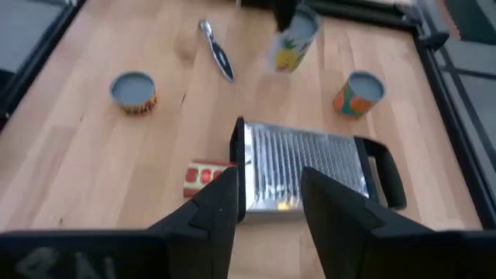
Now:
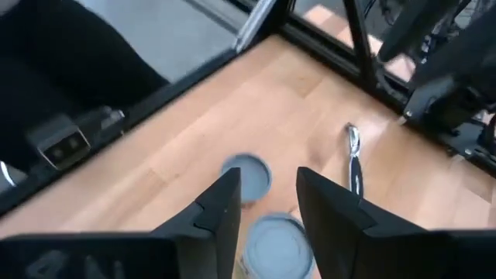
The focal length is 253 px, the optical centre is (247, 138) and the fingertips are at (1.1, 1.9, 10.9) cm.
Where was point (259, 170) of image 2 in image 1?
[140, 80]
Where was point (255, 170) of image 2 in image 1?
[137, 80]
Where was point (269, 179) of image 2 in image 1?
[150, 80]
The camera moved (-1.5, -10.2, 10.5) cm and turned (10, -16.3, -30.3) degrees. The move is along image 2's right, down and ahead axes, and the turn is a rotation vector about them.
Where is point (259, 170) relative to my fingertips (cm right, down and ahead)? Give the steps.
Match in image 1: (140, 80)
Lens distortion: small
Without the rotation = (140, 80) rotated by (-10, 16.3, 30.3) degrees = (245, 102)
Shift in y = 102 - 170 = -68 px
Pixels from centre = 102 - 138 = -36 px
Depth = (focal length * move down - pixels from centre * move ahead) / shift = (253 * (-10.2) - (-36) * 10.5) / (-68) = (-2580.6 - (-378)) / (-68) = -2202.6 / (-68) = 32.4 cm
Right of the camera = (x - centre x) * depth / focal length = (259 - 247) * 32.4 / 253 = 1.5 cm
Down from the camera = (y - centre y) * depth / focal length = (170 - 138) * 32.4 / 253 = 4.1 cm
Offset = (right, down, depth) - fingertips = (1.5, 4.1, 32.4) - (1.1, 1.9, 10.9) = (0.4, 2.2, 21.5) cm
Between the fingers? no
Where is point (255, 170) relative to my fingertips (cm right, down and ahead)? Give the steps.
Match in image 1: (137, 80)
Lens distortion: small
Without the rotation = (137, 80) rotated by (-10, 16.3, 30.3) degrees = (243, 100)
Shift in y = 100 - 170 = -70 px
Pixels from centre = 100 - 138 = -38 px
Depth = (focal length * move down - pixels from centre * move ahead) / shift = (253 * (-10.2) - (-38) * 10.5) / (-70) = (-2580.6 - (-399)) / (-70) = -2181.6 / (-70) = 31.2 cm
Right of the camera = (x - centre x) * depth / focal length = (255 - 247) * 31.2 / 253 = 1.0 cm
Down from the camera = (y - centre y) * depth / focal length = (170 - 138) * 31.2 / 253 = 3.9 cm
Offset = (right, down, depth) - fingertips = (1.0, 3.9, 31.2) - (1.1, 1.9, 10.9) = (-0.1, 2.0, 20.3) cm
Between the fingers? no
